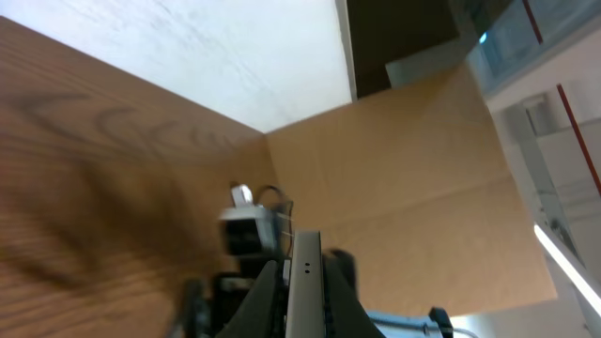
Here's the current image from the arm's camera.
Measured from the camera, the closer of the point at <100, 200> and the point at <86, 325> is the point at <86, 325>.
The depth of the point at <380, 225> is 107.4cm.
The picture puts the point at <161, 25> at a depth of 40.3cm.
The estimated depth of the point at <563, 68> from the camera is 214.8cm.
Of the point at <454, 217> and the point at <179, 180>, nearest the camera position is the point at <179, 180>.
